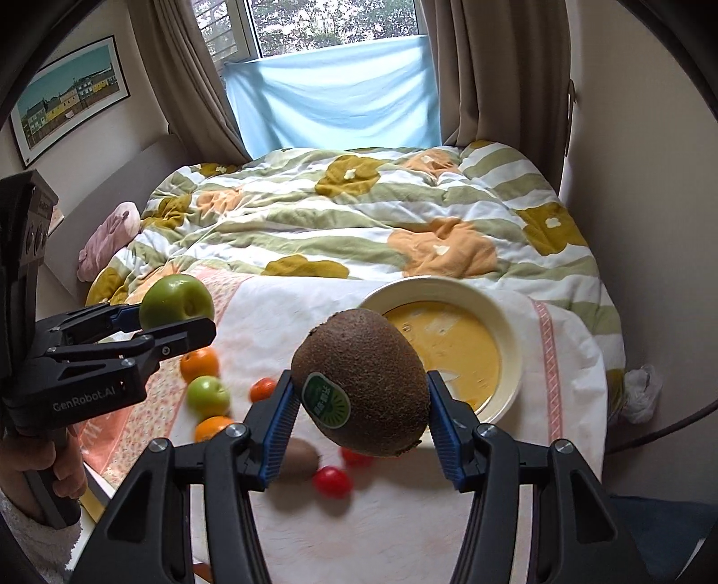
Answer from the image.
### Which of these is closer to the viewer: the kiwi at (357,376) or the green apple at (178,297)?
The kiwi

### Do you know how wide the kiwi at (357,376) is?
4.6 centimetres

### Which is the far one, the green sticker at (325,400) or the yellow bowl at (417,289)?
The yellow bowl

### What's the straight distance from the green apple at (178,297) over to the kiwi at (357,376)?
11.7 centimetres

